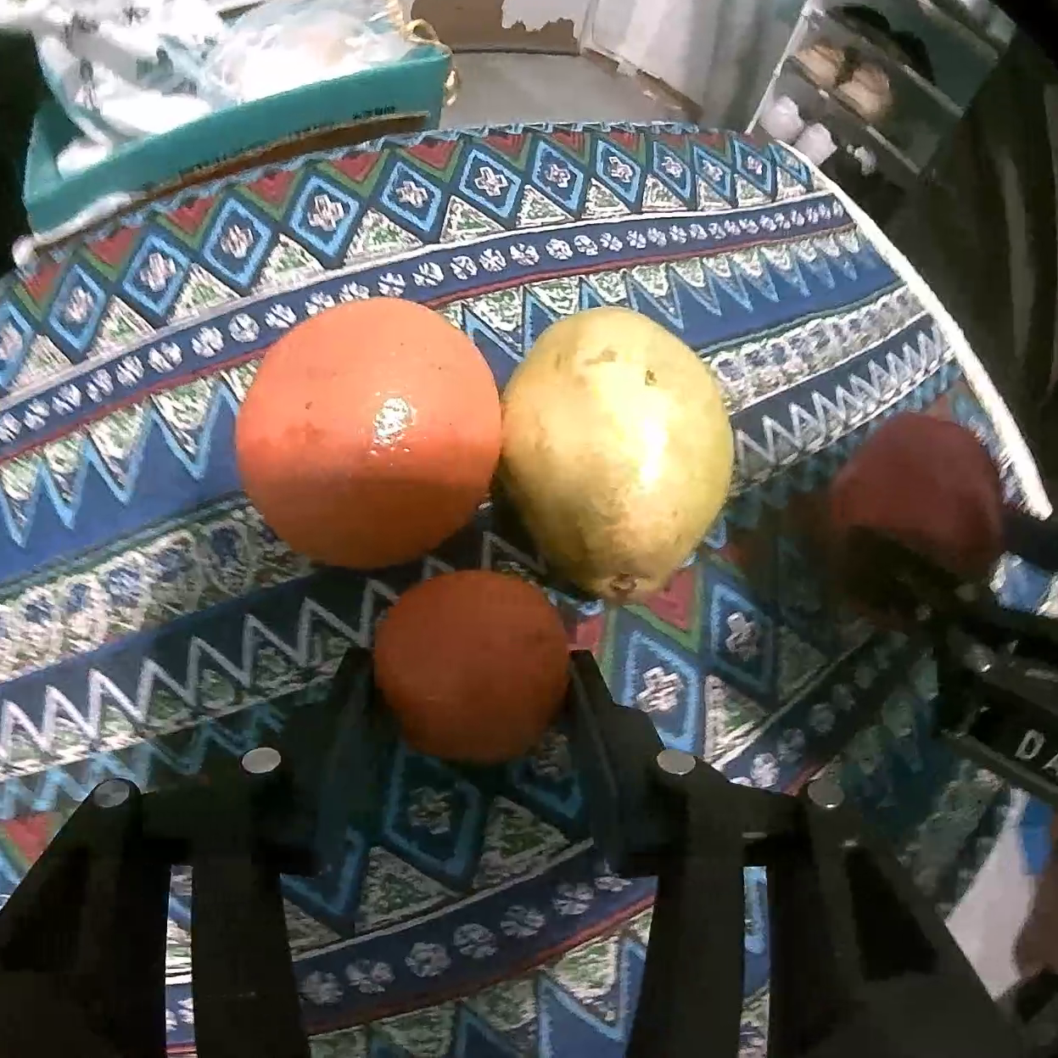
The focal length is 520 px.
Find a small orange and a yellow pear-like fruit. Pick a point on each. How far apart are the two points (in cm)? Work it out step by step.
Small orange: pixel (470, 653), depth ≈ 10.1 cm
Yellow pear-like fruit: pixel (617, 431), depth ≈ 10.7 cm
Offset in the image plane ≈ 5.5 cm
Depth offset = 10.7 − 10.1 = 0.6 cm
Straight-line distance = √(offset in the image plane² + depth offset²) = √(5.5² + 0.6²) = 5.5 cm
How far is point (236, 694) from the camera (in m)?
0.127
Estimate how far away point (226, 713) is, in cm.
12.5
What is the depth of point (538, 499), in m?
0.118
